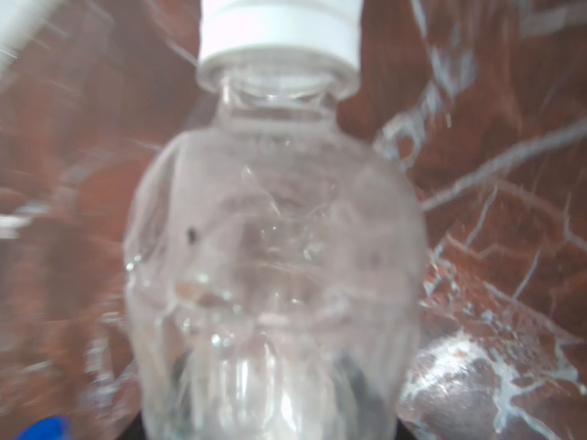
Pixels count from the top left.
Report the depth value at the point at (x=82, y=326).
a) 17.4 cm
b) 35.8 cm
a) 17.4 cm
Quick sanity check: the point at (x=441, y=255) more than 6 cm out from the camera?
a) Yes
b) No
a) Yes
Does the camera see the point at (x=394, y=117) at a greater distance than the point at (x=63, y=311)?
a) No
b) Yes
a) No
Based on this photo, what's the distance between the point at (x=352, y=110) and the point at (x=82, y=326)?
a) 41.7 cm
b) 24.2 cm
b) 24.2 cm
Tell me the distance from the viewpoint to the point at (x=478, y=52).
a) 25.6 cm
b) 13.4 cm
b) 13.4 cm
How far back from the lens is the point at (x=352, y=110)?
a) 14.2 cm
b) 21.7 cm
a) 14.2 cm
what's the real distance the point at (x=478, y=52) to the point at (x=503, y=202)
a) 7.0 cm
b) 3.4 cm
a) 7.0 cm
